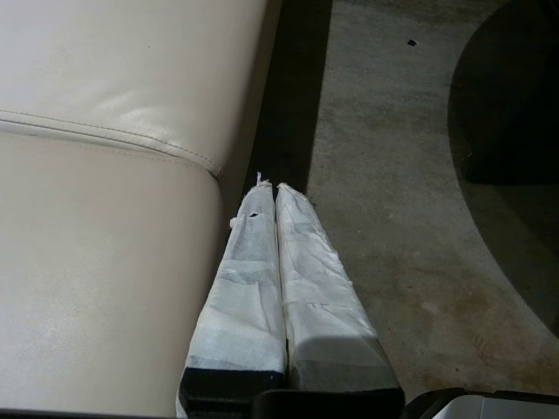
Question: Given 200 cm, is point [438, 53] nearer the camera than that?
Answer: Yes

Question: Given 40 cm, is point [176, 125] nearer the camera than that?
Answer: Yes

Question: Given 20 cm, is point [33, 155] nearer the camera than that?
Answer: No

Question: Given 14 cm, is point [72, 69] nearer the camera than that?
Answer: No

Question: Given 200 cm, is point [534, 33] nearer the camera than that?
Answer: Yes

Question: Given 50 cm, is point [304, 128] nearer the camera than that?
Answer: No

